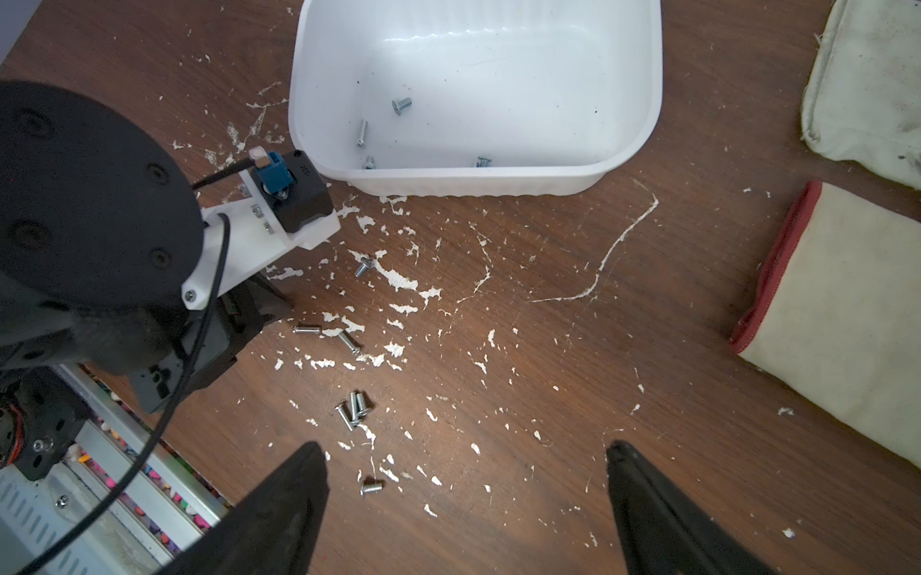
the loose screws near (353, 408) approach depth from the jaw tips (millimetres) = 123
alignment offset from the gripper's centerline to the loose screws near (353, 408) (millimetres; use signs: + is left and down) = (88, 111)
